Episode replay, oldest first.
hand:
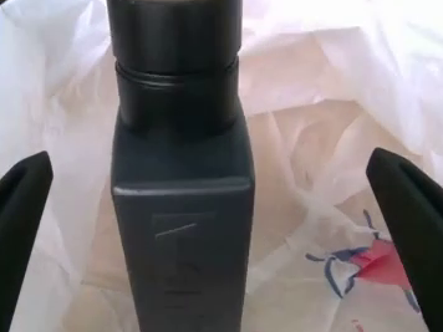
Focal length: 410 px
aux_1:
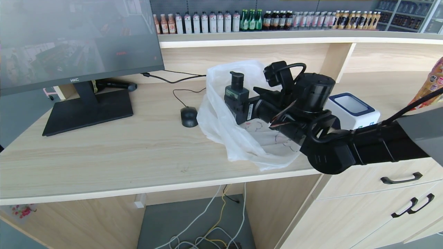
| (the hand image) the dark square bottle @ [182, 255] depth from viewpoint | 10.9 cm |
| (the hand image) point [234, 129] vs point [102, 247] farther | Point [102, 247] |
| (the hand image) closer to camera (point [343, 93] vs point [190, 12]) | Point [190, 12] |
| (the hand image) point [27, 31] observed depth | 15.5 cm |
